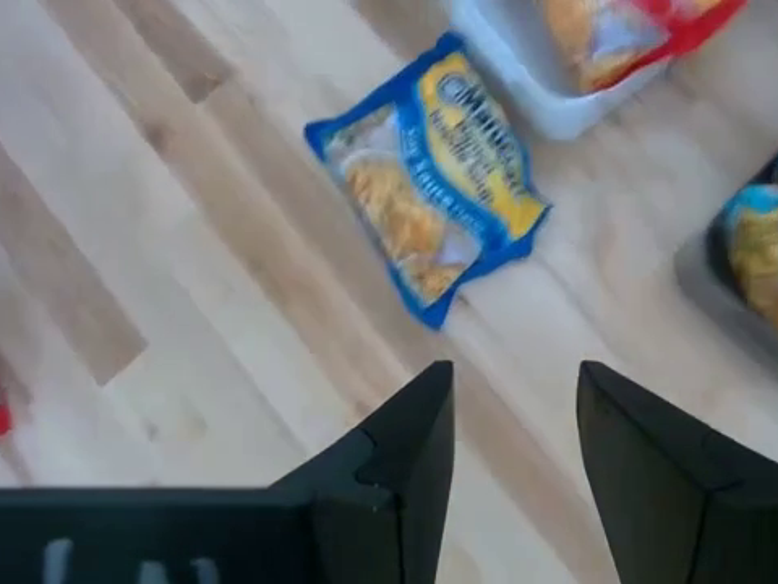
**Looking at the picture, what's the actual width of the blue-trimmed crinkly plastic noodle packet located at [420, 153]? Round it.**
11 centimeters

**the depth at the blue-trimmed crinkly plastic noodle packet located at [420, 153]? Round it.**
33 centimeters

